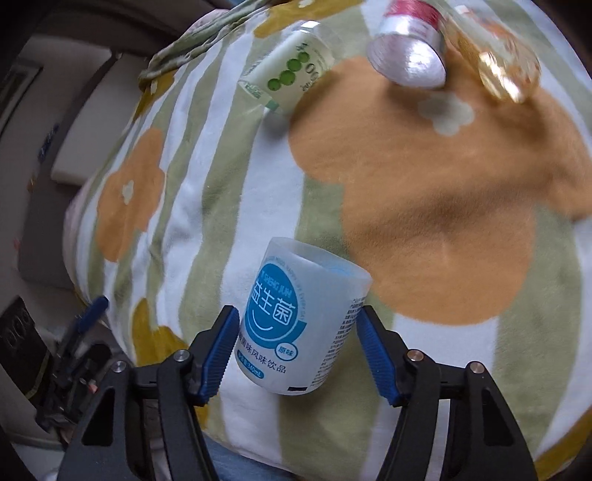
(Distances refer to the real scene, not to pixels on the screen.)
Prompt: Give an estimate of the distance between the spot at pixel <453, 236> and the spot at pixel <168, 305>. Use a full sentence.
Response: The estimated distance from the spot at pixel <168, 305> to the spot at pixel <453, 236> is 0.305 metres.

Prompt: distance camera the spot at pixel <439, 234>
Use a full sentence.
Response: Relative to the camera, the spot at pixel <439, 234> sits at a depth of 0.116 metres.

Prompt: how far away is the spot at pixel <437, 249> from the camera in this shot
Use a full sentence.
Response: From the viewpoint of this photo, the spot at pixel <437, 249> is 0.116 metres away.

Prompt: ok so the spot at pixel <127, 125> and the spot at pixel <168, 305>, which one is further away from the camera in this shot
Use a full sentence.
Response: Of the pair the spot at pixel <127, 125> and the spot at pixel <168, 305>, the one farther out is the spot at pixel <127, 125>.

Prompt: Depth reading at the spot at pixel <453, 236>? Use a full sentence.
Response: The scene depth at the spot at pixel <453, 236> is 0.111 metres.

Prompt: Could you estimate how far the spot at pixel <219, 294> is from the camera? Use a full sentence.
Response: The distance between the camera and the spot at pixel <219, 294> comes out to 0.204 metres.

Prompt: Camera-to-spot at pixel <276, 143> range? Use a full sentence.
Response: The spot at pixel <276, 143> appears at a camera distance of 0.202 metres.

